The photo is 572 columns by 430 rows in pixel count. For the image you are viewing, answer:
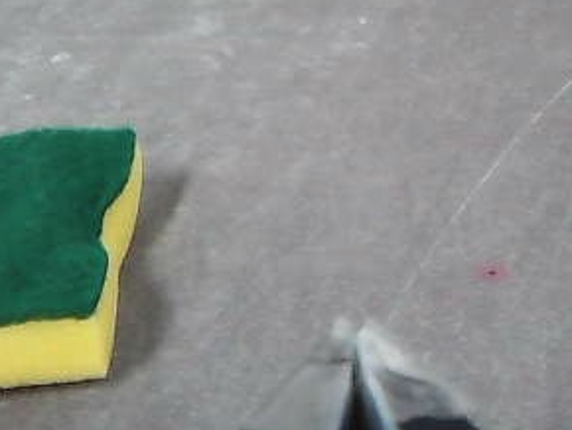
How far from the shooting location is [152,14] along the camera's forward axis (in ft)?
1.63

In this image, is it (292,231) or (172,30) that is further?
(172,30)

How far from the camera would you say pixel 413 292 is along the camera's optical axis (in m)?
0.30

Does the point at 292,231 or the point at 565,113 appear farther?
the point at 565,113

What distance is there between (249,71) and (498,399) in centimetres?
22.7

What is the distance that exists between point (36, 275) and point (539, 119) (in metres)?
0.21

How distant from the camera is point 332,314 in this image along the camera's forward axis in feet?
0.96

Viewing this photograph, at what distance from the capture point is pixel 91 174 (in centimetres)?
32.2

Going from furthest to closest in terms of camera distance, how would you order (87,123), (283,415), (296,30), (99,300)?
(296,30) > (87,123) > (99,300) > (283,415)

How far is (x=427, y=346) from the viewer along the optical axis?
0.910 feet

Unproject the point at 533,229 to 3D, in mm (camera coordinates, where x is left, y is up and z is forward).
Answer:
(-88, -5, 311)

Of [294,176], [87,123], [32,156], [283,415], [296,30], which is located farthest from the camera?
[296,30]

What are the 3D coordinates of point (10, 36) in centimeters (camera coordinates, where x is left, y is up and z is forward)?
(14.9, 9.8, 49.6)

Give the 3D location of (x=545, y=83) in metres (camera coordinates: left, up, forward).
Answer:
(-0.115, 0.058, 0.385)

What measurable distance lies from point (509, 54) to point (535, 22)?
0.113 feet

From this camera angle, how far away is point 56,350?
27.7cm

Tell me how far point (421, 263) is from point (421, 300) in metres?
0.02

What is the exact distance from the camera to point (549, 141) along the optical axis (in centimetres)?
35.1

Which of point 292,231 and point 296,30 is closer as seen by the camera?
point 292,231

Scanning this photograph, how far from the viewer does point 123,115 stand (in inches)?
16.30

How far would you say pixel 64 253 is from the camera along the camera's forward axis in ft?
0.95

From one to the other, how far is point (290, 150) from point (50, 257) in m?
0.12

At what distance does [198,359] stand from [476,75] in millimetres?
193
